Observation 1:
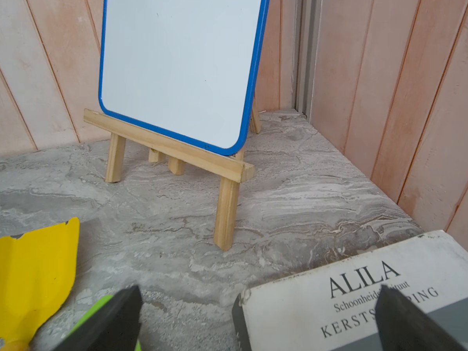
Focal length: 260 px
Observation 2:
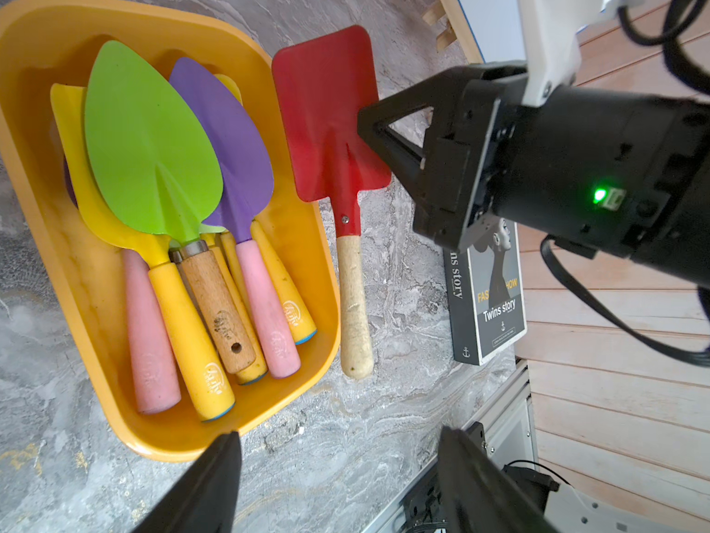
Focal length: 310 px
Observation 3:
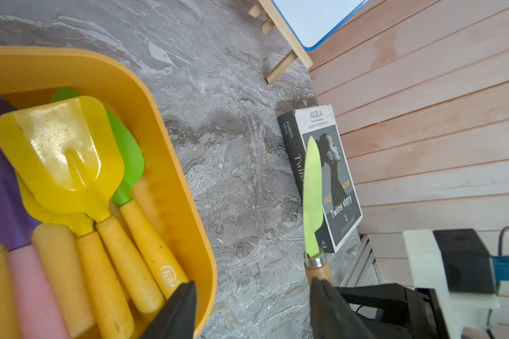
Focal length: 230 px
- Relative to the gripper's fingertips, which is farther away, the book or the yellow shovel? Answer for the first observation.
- The yellow shovel.
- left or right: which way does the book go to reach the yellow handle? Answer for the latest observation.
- Left.
